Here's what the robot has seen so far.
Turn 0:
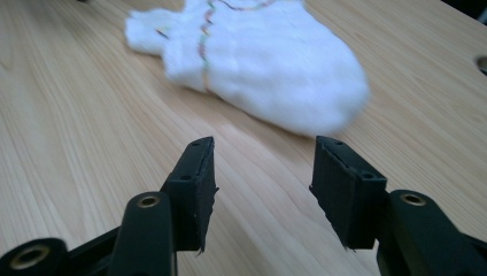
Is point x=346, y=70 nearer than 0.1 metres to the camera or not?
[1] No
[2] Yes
1

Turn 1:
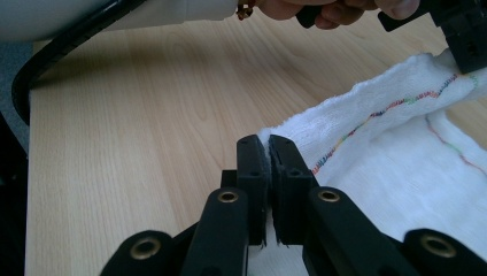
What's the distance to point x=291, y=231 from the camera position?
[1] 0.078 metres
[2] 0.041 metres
1

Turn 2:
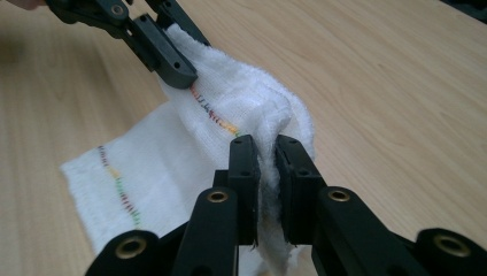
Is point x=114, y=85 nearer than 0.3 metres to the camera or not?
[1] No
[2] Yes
2

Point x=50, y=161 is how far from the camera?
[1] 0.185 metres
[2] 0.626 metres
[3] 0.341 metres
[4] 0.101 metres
1

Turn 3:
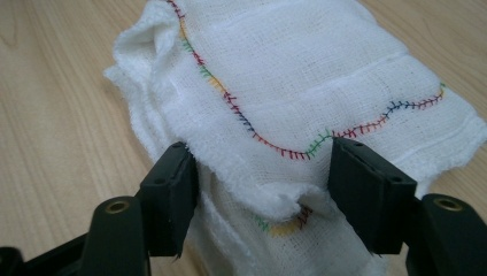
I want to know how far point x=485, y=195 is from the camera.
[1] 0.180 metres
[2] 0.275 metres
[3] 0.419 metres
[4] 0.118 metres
4

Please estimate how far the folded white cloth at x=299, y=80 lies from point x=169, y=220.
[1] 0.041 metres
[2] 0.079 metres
2

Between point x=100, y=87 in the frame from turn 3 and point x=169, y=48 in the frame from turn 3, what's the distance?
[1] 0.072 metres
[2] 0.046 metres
2

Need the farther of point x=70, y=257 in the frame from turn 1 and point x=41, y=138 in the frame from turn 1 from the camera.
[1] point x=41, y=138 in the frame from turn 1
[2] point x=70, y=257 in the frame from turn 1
1

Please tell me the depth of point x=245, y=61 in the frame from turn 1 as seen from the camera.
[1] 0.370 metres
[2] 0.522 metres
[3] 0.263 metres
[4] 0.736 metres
3

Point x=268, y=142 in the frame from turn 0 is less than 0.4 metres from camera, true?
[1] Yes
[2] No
1

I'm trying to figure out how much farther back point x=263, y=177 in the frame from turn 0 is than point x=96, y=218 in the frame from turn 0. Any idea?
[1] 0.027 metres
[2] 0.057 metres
1

